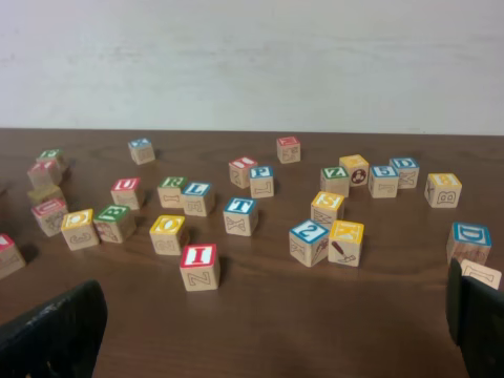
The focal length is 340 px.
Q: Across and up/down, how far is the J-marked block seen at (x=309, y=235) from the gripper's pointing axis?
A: right 3.2 centimetres, down 10.4 centimetres
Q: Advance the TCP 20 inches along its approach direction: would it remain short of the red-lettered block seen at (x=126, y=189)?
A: no
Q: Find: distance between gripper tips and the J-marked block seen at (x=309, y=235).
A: 23.1 centimetres
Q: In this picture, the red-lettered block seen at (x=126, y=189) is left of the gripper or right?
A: left
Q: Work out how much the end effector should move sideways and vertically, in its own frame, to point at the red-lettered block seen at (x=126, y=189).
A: left 18.2 centimetres, down 10.3 centimetres
